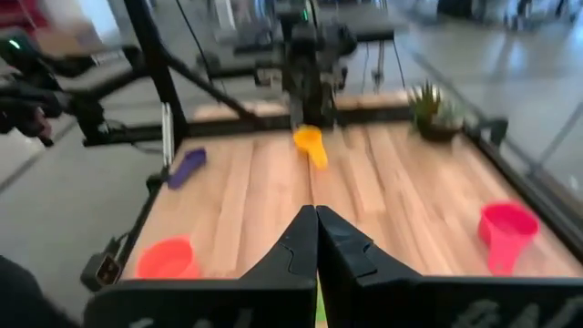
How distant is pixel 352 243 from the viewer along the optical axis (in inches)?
2.95

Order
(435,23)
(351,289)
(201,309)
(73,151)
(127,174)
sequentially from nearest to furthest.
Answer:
(201,309) → (351,289) → (127,174) → (73,151) → (435,23)

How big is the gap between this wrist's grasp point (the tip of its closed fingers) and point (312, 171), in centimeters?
55.6

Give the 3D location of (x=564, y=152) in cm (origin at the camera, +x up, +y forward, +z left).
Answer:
(8.3, 186.1, -173.9)

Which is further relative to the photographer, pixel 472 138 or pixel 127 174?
pixel 127 174

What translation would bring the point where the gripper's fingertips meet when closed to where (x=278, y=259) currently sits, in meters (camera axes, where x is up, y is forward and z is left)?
(-0.002, -0.043, 0.013)

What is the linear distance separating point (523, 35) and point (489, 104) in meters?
2.006

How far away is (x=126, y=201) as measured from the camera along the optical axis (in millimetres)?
1801

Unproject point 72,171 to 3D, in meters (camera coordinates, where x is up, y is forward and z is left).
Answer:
(-0.043, 2.090, 1.538)

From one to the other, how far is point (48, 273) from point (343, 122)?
1.596 meters

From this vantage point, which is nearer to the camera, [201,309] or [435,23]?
[201,309]

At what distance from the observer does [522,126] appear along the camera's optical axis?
2111 millimetres

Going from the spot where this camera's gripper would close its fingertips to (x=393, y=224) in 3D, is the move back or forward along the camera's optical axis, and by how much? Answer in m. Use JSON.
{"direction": "forward", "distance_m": 0.421}

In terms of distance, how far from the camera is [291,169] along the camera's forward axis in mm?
676

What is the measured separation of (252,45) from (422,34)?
358.8 centimetres

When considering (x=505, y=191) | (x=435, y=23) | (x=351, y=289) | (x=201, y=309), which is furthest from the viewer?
(x=435, y=23)

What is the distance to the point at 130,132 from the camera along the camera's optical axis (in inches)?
33.14

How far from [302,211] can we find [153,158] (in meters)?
0.801

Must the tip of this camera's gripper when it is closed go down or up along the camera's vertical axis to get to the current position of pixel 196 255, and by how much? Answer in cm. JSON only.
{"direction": "down", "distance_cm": 13.6}

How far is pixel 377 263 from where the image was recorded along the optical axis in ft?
0.212

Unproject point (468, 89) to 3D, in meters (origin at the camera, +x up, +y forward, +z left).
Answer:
(0.669, 2.600, -1.581)

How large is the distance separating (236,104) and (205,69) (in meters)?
0.377

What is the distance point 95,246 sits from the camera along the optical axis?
1.550 metres

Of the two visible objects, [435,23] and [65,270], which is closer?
[65,270]

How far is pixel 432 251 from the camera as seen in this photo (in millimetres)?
480

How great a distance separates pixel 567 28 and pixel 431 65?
205.2 centimetres

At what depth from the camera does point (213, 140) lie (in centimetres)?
79.8
